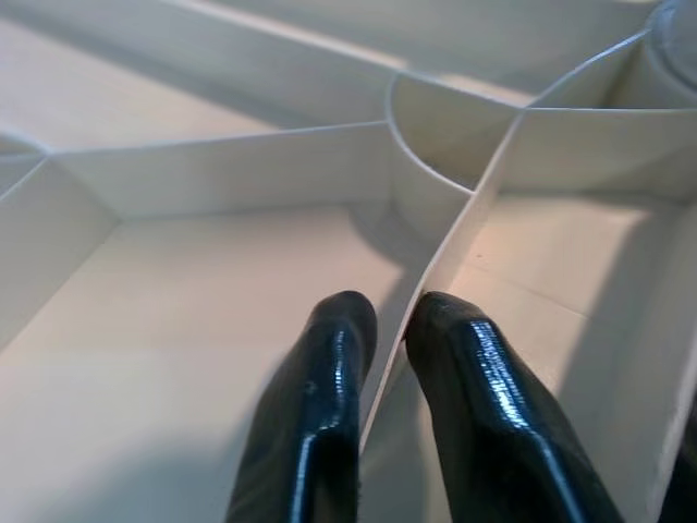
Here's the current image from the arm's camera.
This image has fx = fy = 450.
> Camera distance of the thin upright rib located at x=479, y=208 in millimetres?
Around 124 mm
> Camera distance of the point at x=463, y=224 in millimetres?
Around 118 mm
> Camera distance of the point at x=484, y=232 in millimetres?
Around 133 mm
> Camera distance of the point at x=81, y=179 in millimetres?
Around 163 mm
